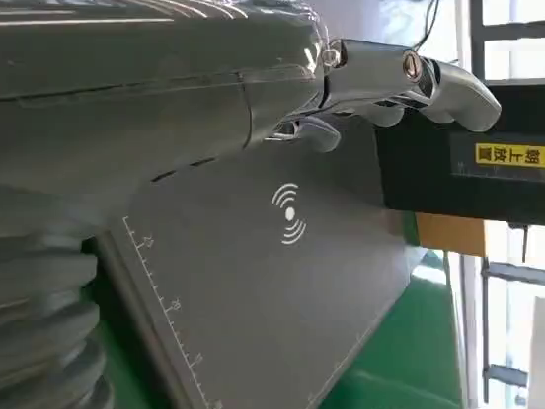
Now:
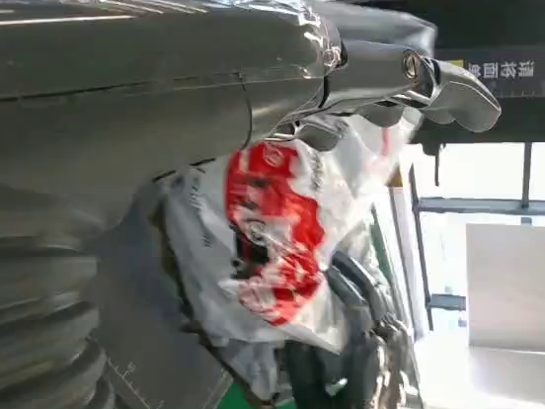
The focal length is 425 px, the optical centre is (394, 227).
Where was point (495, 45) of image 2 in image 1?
out of view
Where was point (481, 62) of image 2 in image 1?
out of view
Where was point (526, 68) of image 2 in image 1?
out of view
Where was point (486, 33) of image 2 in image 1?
out of view
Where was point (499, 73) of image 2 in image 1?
out of view
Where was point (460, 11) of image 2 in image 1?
out of view
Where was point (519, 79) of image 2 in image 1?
out of view
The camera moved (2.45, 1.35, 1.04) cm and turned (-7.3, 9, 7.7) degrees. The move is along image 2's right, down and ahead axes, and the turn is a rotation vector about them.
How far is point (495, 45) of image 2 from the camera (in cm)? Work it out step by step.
Match in image 1: out of view, so can't triangulate
Estimated depth ≈ 39.0 cm
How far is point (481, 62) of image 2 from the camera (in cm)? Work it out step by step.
Match in image 1: out of view, so can't triangulate
Estimated depth ≈ 40.2 cm
